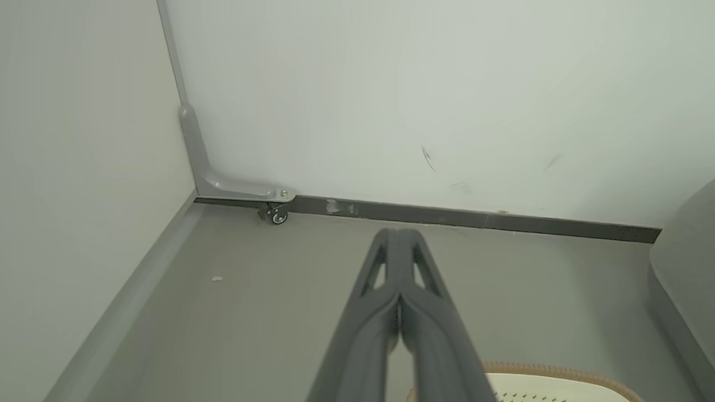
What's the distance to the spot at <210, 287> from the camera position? The spot at <210, 287> sits 0.778 meters from the camera.
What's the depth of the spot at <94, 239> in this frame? The spot at <94, 239> is at a depth of 0.622 meters.
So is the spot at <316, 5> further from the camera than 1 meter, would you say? no
